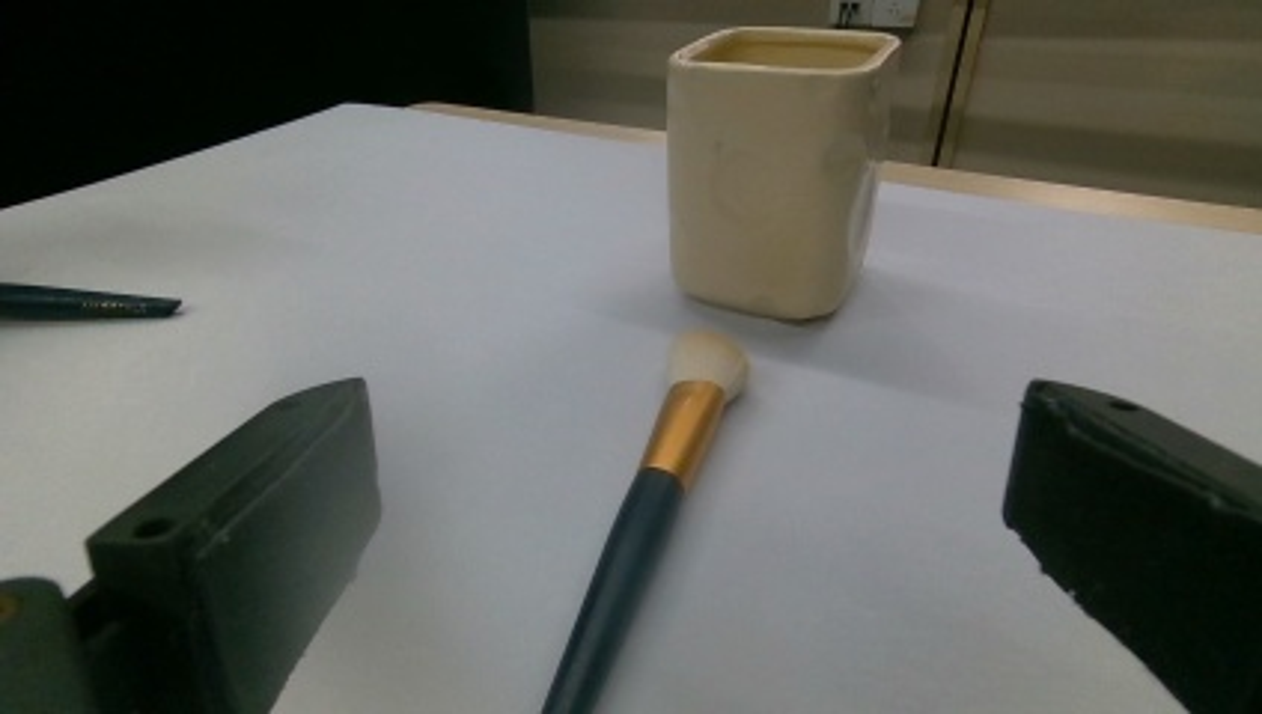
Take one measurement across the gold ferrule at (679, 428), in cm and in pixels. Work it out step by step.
Actual span ≈ 1.8 cm
Edge pixels: (659, 420), (709, 440)
Apparent span = sqrt((709 - 659)^2 + (440 - 420)^2) = 54 px
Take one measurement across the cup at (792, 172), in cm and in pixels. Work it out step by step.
Actual span ≈ 8.3 cm
Edge pixels: (670, 167), (875, 176)
Apparent span = sqrt((875 - 670)^2 + (176 - 167)^2) = 205 px
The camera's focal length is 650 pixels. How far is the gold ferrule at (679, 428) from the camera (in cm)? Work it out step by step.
Distance = focal length * actual span / apparent span = 650 * 1.8 / 54 = 21.7 cm
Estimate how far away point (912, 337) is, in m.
0.280
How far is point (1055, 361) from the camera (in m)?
0.261
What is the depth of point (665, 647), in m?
0.172
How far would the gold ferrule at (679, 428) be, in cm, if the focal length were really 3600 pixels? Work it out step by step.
Distance = focal length * actual span / apparent span = 3600 * 1.8 / 54 = 120.0 cm
